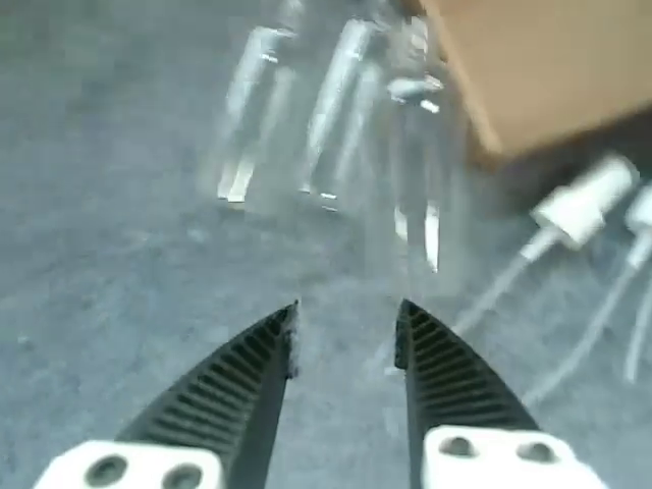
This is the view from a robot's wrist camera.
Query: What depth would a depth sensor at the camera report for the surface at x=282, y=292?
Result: About 23.6 centimetres
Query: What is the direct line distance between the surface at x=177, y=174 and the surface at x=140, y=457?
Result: About 19.8 centimetres
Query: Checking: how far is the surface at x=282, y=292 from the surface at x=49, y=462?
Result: About 16.5 centimetres
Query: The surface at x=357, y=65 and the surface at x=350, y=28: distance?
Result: About 2.1 centimetres
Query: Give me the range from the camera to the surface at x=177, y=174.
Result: About 25.1 centimetres
